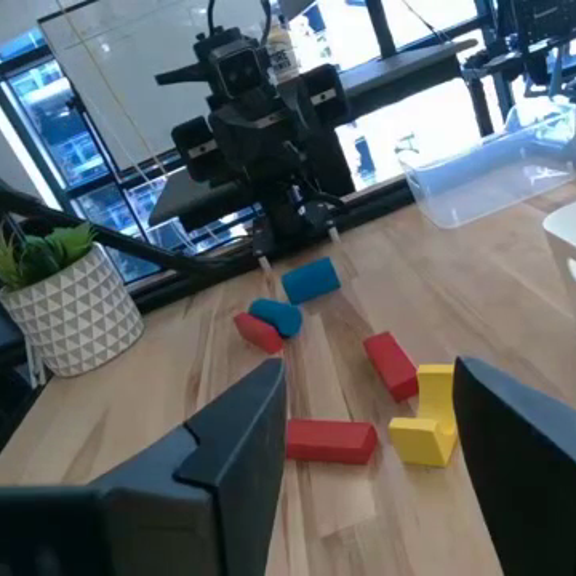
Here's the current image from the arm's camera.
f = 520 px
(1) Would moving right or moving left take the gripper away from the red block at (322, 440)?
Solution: Right
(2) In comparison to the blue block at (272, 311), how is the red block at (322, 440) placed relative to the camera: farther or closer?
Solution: Closer
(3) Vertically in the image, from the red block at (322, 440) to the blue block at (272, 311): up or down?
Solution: Up
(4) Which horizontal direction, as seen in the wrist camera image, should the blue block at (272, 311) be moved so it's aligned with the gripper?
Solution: Right
